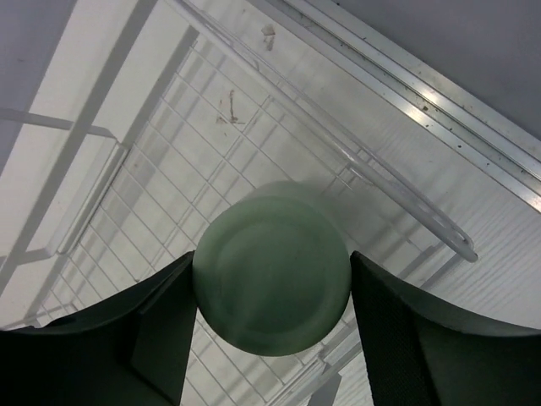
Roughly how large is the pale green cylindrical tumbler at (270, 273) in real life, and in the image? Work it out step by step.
True size ≈ 6.1 cm
Opposite edges: (244, 199), (299, 351)
Size in the image = sqrt((299 - 244)^2 + (351 - 199)^2) = 162 px
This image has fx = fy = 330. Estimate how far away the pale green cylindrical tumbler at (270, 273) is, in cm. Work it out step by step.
Distance = focal length * true size / size in the image = 330 * 6.1 / 162 = 12.4 cm
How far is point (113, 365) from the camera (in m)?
0.066
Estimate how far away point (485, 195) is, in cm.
24.9
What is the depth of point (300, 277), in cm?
12.2
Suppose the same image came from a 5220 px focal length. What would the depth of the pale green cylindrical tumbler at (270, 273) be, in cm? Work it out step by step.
Distance = focal length * true size / size in the image = 5220 * 6.1 / 162 = 196.6 cm
